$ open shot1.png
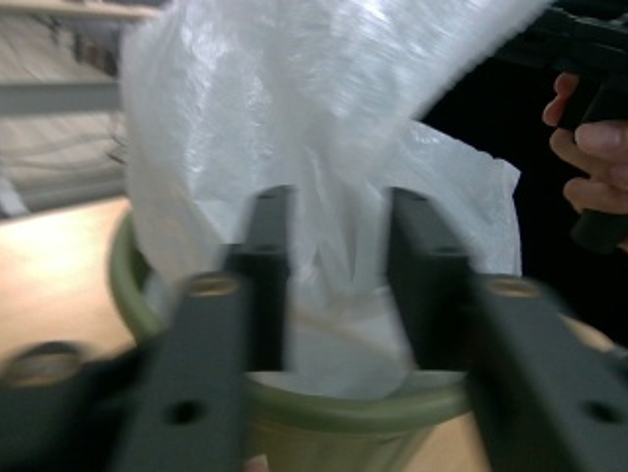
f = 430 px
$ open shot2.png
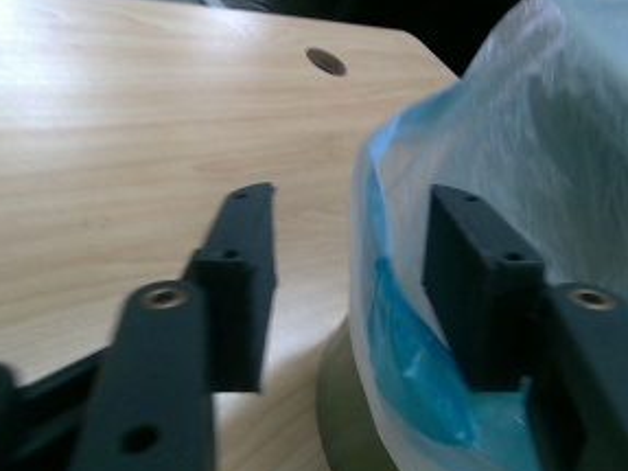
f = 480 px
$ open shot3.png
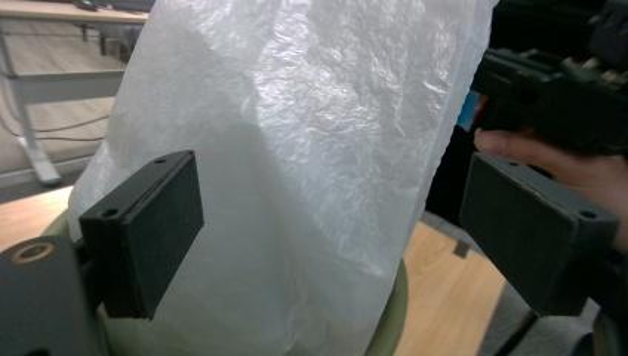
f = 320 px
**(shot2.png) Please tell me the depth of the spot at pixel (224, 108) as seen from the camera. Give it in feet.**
1.2

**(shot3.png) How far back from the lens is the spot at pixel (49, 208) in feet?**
1.5

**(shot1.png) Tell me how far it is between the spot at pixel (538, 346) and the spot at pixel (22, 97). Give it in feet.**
6.7

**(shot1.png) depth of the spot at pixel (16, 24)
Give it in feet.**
13.3

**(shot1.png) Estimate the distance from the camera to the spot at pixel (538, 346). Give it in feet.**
0.2

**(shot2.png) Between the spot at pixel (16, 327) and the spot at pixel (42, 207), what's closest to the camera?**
spot at pixel (16, 327)

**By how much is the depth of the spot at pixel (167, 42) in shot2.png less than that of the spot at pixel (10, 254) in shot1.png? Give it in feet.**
0.2

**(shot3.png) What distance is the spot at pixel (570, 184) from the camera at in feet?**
0.6

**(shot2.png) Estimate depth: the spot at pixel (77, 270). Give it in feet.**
0.8

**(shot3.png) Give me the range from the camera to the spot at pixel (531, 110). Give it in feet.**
0.6

